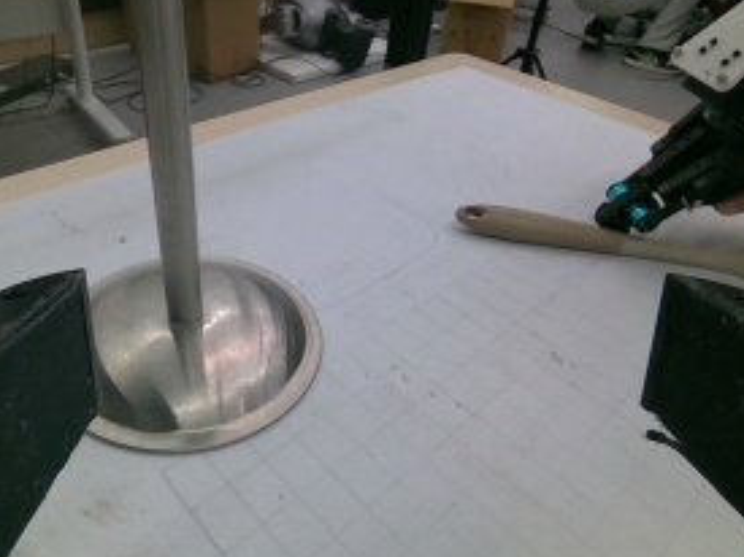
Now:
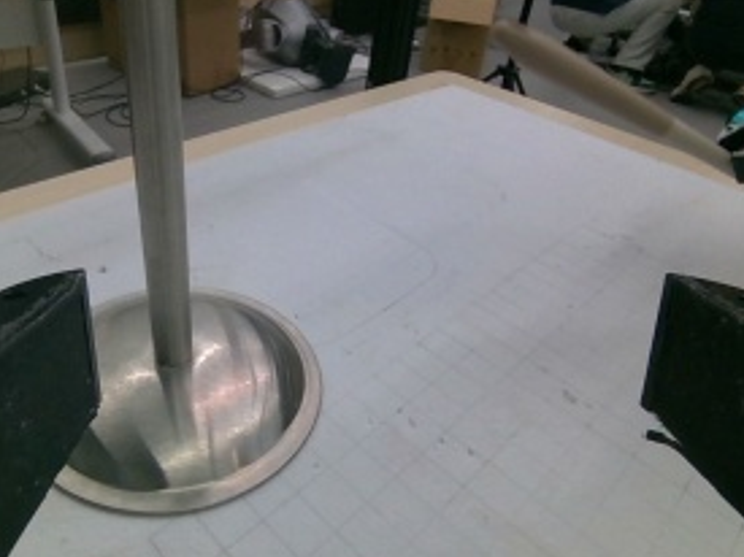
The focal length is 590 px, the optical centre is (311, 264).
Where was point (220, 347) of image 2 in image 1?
[230, 309]
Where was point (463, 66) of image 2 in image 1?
[483, 49]
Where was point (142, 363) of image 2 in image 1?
[156, 321]
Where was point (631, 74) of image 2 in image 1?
[657, 55]
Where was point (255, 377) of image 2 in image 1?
[262, 336]
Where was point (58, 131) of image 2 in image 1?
[81, 117]
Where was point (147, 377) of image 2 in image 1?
[161, 333]
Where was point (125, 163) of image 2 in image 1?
[141, 144]
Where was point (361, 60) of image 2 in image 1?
[380, 44]
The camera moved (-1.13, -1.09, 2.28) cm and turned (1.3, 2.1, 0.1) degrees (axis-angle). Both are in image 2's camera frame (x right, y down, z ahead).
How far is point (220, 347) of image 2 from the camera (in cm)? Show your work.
Match in image 1: (230, 309)
Lens distortion: small
With the camera's turn undone = (230, 309) rotated by (-1.3, -2.1, -0.1) degrees = (208, 323)
Parallax in y = 323 - 347 = -24 px
Pixels from centre = 323 - 264 = 59 px
Depth = (focal length * move down - pixels from centre * move ahead) / parallax = (590 * (-1.09) - 59 * 2.28) / (-24) = (-643.1 - 134.52) / (-24) = -777.62 / (-24) = 32.4 cm
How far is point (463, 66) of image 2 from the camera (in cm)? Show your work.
Match in image 1: (483, 49)
Lens distortion: small
With the camera's turn undone = (483, 49) rotated by (-1.3, -2.1, -0.1) degrees = (458, 66)
Parallax in x = 458 - 463 = -5 px, too small to triangulate
Depth by eye ~ 275.4 cm
